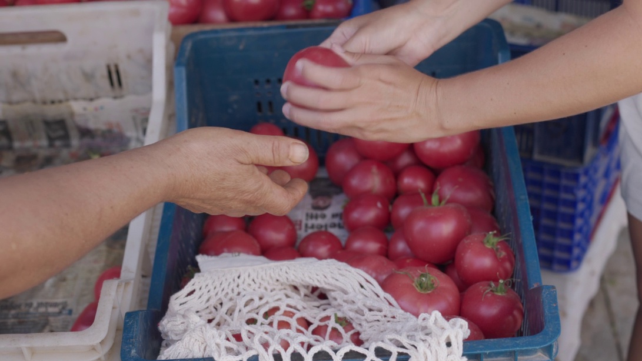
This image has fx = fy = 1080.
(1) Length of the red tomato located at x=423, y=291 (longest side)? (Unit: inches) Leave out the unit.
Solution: 3.1
